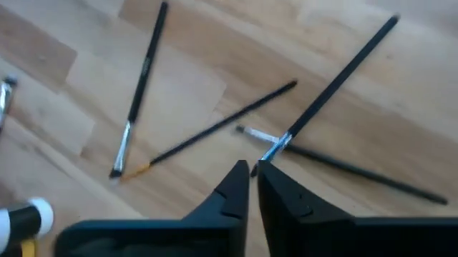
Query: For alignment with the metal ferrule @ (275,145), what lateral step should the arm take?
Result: 0.020 meters to the right.
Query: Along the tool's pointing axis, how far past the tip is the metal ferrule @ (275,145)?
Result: 0.055 meters.
